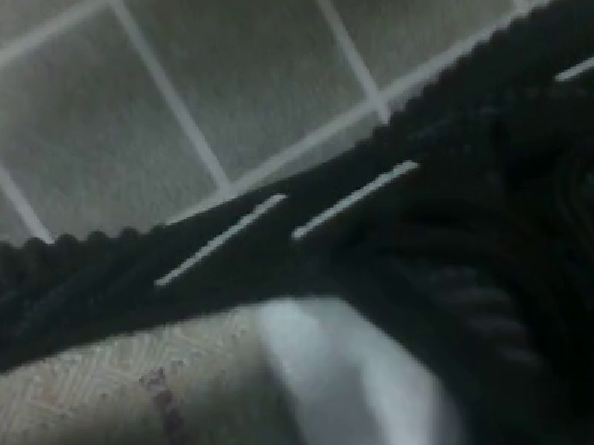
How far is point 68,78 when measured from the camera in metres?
0.142

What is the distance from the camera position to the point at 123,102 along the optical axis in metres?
0.145

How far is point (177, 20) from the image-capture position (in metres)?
0.147

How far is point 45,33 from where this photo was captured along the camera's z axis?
14.1 centimetres

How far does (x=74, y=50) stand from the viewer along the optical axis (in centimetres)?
14.2

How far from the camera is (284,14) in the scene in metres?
0.153

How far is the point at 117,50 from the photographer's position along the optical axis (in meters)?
0.144

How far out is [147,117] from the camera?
146 mm
